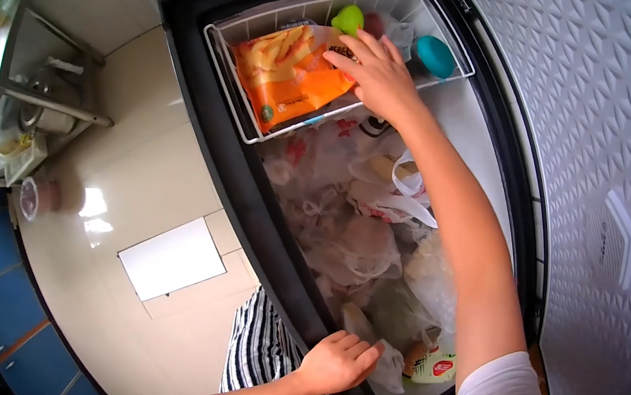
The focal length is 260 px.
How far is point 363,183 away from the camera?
668mm

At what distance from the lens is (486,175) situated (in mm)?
447

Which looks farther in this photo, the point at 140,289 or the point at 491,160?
the point at 140,289

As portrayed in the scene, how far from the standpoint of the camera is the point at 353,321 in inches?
24.06

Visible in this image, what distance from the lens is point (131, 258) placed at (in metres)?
0.92

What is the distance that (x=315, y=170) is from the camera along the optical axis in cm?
64.8

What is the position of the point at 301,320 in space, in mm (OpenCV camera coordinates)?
(-19, 166, 317)

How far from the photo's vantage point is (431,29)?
0.39 m

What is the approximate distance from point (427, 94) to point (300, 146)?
0.31m

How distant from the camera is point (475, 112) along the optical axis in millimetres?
409

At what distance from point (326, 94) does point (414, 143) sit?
151mm

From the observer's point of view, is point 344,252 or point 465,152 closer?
point 465,152

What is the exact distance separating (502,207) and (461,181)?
0.991 feet

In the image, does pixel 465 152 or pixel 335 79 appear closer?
pixel 335 79

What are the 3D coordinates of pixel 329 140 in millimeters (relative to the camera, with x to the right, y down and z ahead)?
(35, -140, 622)

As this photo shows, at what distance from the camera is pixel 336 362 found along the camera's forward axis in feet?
0.92

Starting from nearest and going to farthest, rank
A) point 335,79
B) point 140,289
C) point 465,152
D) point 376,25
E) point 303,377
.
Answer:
point 303,377
point 335,79
point 376,25
point 465,152
point 140,289

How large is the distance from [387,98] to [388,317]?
0.56 meters

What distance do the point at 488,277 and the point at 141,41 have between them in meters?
1.38

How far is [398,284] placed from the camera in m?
0.62

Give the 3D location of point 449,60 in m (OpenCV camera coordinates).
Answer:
(0.249, -0.254, 0.376)

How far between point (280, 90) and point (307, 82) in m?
0.04

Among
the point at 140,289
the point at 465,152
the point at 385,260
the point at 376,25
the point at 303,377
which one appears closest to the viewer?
the point at 303,377
